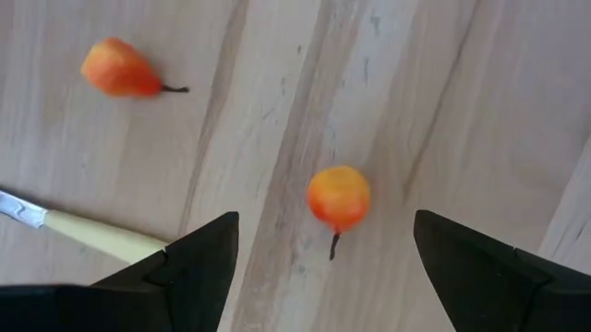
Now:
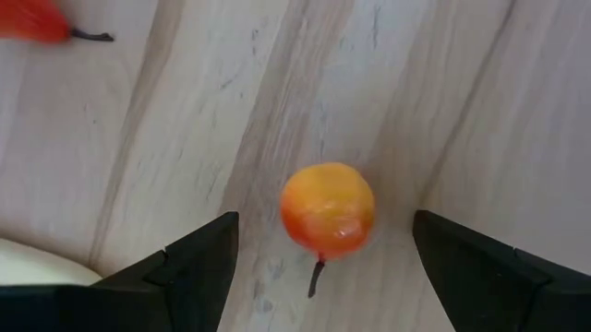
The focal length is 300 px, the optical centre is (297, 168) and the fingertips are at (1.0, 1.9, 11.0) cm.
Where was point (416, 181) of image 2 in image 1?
[401, 176]
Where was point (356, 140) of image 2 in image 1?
[357, 149]
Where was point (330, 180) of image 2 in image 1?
[340, 178]
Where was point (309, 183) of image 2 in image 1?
[326, 180]
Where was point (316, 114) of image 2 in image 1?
[328, 132]
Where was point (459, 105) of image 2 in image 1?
[429, 119]
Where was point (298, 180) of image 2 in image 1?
[318, 179]
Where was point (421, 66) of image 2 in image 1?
[399, 95]
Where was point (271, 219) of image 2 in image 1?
[301, 207]
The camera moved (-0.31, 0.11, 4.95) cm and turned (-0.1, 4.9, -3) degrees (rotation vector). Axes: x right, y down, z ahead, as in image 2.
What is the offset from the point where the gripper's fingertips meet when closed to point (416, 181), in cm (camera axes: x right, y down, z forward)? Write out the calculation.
Match in image 1: (401, 176)
Lens distortion: small
Without the rotation = (401, 176) rotated by (0.1, -4.9, 3) degrees = (373, 180)
Parallax in x = 373 - 416 = -43 px
Pixels from centre = 373 - 297 = 76 px
Depth = (focal length · move right - pixels from centre · move ahead) / parallax = (300 · (-0.31) - 76 · 4.95) / (-43) = (-93 - 376.2) / (-43) = -469.2 / (-43) = 10.9 cm
Right of the camera = (x - centre x) · depth / focal length = (416 - 297) · 10.9 / 300 = 4.3 cm
Down from the camera = (y - centre y) · depth / focal length = (181 - 168) · 10.9 / 300 = 0.5 cm
From the fingertips = (right, down, depth) - fingertips = (4.3, 0.5, 10.9) - (1.0, 1.9, 11.0) = (3.3, -1.4, -0.1) cm
Between the fingers? maybe
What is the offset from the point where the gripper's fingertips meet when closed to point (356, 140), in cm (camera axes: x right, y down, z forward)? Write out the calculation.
Match in image 1: (357, 149)
Lens distortion: small
Without the rotation = (357, 149) rotated by (0.1, -4.9, 3) degrees = (332, 151)
Parallax in x = 332 - 356 = -24 px
Pixels from centre = 332 - 297 = 35 px
Depth = (focal length · move right - pixels from centre · move ahead) / parallax = (300 · (-0.31) - 35 · 4.95) / (-24) = (-93 - 173.25) / (-24) = -266.25 / (-24) = 11.1 cm
Right of the camera = (x - centre x) · depth / focal length = (356 - 297) · 11.1 / 300 = 2.2 cm
Down from the camera = (y - centre y) · depth / focal length = (140 - 168) · 11.1 / 300 = -1.0 cm
From the fingertips = (right, down, depth) - fingertips = (2.2, -1.0, 11.1) - (1.0, 1.9, 11.0) = (1.2, -2.9, 0.1) cm
Between the fingers? no
